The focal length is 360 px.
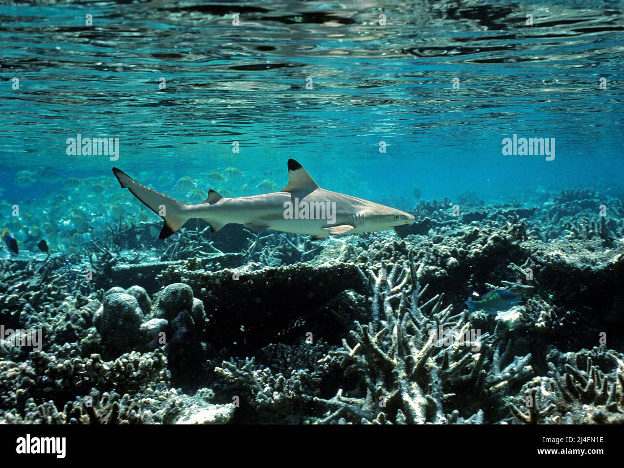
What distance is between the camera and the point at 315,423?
13.6 feet

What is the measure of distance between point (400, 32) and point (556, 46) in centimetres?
514

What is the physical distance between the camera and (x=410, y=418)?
3.63 metres

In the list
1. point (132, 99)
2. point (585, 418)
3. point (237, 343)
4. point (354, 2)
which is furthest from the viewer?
point (132, 99)

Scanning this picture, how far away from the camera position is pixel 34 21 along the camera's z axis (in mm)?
7994

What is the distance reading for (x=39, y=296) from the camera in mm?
8780

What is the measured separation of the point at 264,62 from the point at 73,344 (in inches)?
380

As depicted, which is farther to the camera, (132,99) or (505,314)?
(132,99)

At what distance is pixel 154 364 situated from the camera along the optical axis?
4819 millimetres

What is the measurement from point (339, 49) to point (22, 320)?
10.3 metres

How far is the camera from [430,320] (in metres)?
5.97

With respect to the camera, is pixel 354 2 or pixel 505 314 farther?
pixel 354 2

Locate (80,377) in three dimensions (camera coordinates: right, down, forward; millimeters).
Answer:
(-2776, 1721, 4358)

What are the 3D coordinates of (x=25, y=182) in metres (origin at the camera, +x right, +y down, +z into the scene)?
(-15.71, -2.83, 19.84)

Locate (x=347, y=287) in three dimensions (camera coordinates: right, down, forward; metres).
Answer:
(0.63, 0.95, 6.50)

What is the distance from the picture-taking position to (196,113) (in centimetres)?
1934

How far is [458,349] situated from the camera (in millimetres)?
4640

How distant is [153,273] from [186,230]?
398 centimetres

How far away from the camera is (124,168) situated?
55.5m

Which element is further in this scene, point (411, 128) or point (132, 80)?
point (411, 128)

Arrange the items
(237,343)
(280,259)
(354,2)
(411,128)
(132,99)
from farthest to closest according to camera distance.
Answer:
(411,128), (132,99), (280,259), (354,2), (237,343)

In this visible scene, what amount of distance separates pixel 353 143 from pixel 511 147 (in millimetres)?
26029

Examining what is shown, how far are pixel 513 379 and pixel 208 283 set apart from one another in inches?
189
